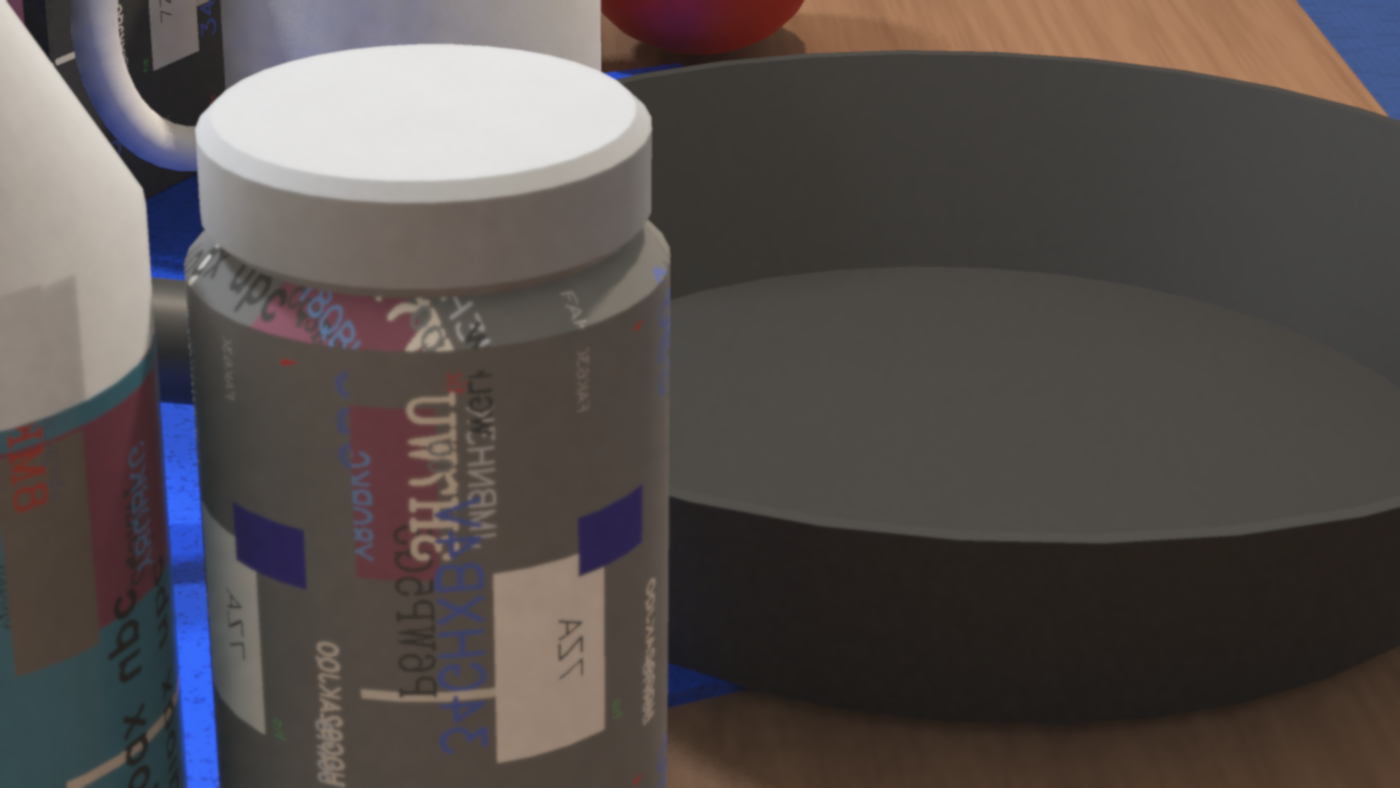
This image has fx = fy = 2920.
Input: dist the jar @ [432, 424] to the point at [1274, 530]? Tell me briefly.
Output: About 14.5 centimetres.
Input: The pan @ [1018, 382]: more than 100 centimetres from the lens or not?
Output: no
Input: Estimate the extra distance from the camera to the point at [1325, 453] compared with the point at [1167, 773]. Tell me briefly.
Output: 9.3 centimetres more distance.
Input: Give the depth of the point at [1157, 723] relative to the camera. Answer in a sentence.
Output: I'd estimate 47.7 centimetres.
Input: Could you estimate how far the jar @ [432, 424] is from the camera? Tell me briefly.
Output: Around 35.4 centimetres.
